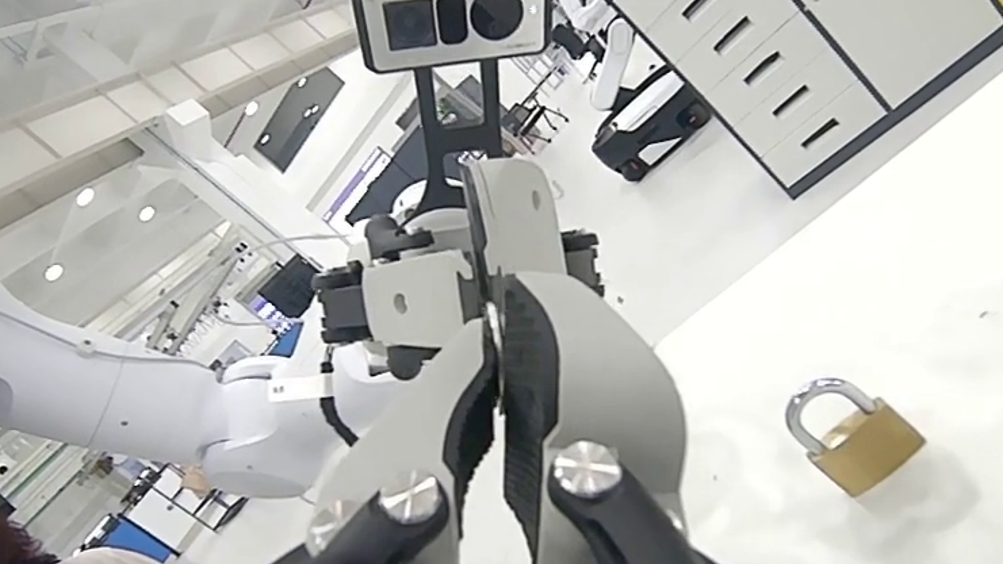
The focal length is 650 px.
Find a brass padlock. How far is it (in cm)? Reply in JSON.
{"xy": [871, 444], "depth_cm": 30.1}
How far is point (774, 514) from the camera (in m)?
0.35
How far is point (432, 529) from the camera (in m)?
0.08
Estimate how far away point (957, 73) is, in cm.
172.8
